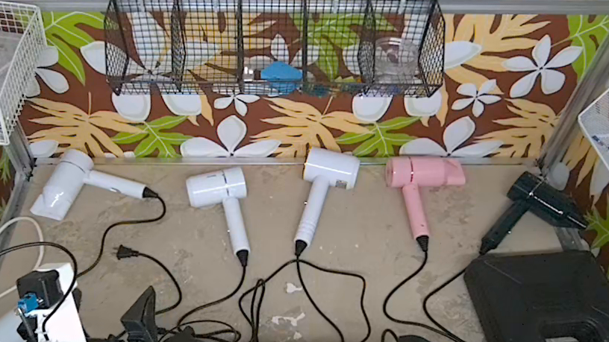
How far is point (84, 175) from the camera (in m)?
1.15
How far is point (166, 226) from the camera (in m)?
1.12
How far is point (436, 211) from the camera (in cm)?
115.0
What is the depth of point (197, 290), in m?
1.03
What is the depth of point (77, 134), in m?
1.22
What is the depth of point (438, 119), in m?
1.19
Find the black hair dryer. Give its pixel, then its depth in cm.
(535, 194), 110.9 cm
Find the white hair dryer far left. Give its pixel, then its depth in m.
(72, 171), 1.146 m
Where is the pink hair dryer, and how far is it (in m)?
(408, 173), 1.135 m
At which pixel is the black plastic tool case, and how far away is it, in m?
(531, 308), 0.935 m
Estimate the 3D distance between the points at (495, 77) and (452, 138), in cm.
16.8
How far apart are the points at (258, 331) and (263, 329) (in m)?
0.01
